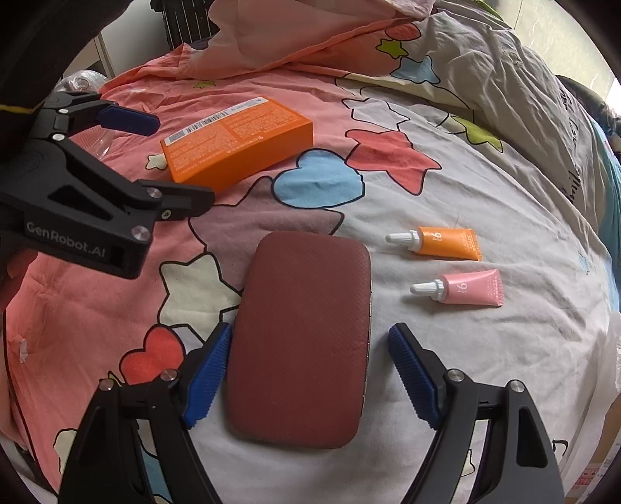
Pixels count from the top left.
Find the distance between the dark red case at (x=306, y=341) and the camera. Tell me briefly.
Close to 4.0in.

Between the spot at pixel (x=140, y=119) and the spot at pixel (x=236, y=366), which is at greater depth? Tell me briefly.
Farther: the spot at pixel (x=140, y=119)

i need the depth for the orange tube at (x=442, y=243)
Tell me briefly.
Depth: 5.0in.

How far into the scene is the spot at pixel (x=429, y=439), counting from the camera? Tell me briefly.
The camera is 3.5in from the spot at pixel (x=429, y=439).

